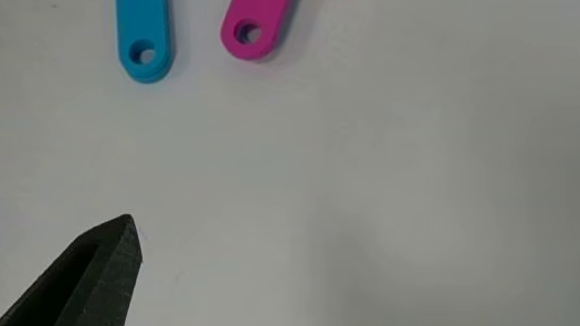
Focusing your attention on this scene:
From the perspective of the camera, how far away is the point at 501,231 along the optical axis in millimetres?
229

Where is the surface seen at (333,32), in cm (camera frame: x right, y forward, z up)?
(1.6, 26.5, 4.6)

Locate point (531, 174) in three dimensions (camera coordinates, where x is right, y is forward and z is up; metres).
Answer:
(0.080, 0.234, -0.004)

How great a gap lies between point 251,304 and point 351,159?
0.196 ft

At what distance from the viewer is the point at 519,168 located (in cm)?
23.5

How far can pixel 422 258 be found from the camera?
0.759 feet

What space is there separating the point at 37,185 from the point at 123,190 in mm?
33

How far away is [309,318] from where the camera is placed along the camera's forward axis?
0.761ft

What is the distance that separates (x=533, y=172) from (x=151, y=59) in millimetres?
141

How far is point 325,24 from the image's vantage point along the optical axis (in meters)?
0.267

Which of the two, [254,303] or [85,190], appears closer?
[254,303]

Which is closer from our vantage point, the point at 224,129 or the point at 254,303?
the point at 254,303

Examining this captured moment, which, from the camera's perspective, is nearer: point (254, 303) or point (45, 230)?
point (254, 303)

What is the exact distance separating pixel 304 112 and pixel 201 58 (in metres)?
0.045

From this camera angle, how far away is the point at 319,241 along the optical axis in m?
0.240

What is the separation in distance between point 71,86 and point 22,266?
69 millimetres

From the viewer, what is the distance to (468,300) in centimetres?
22.4

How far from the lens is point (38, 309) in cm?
10.0

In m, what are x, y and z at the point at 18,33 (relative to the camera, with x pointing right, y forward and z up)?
(-0.102, 0.291, 0.048)

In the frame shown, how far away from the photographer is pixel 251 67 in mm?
267

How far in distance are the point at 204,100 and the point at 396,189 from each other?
3.02 inches
